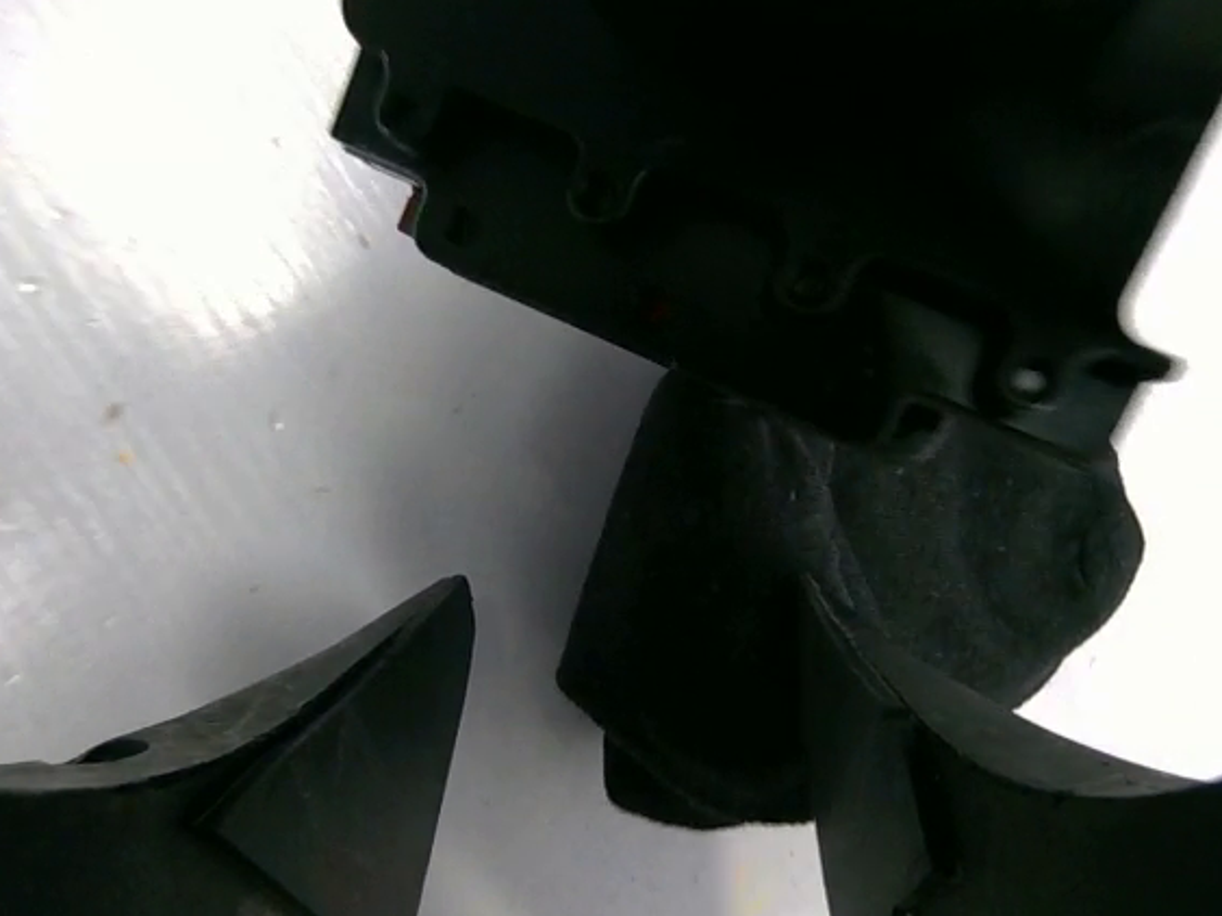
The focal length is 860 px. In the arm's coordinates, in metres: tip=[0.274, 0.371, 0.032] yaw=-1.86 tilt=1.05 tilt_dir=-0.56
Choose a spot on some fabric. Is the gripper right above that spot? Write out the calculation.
Fabric: pixel (995, 554)
Spot straight below the gripper: (612, 602)
Error right in the picture ≈ 0.099 m
Error up in the picture ≈ 0.011 m
Picture right, in the arm's axes = (cos(yaw), sin(yaw)) = (cos(-1.86), sin(-1.86)) = (-0.285, -0.958)
Picture up, in the arm's axes = (-sin(yaw), cos(yaw)) = (0.958, -0.285)
Move = error right · picture right + error up · picture up = 0.099 · (-0.285, -0.958) + 0.011 · (0.958, -0.285) = (-0.018, -0.098) m
New position = tip + move = (0.274, 0.371) + (-0.018, -0.098) = (0.256, 0.273) m
Length of the move = √((-0.018)² + (-0.098)²) = 0.100 m
Lined up (within 0.02 m)? 0.100 ≥ 0.02, so no
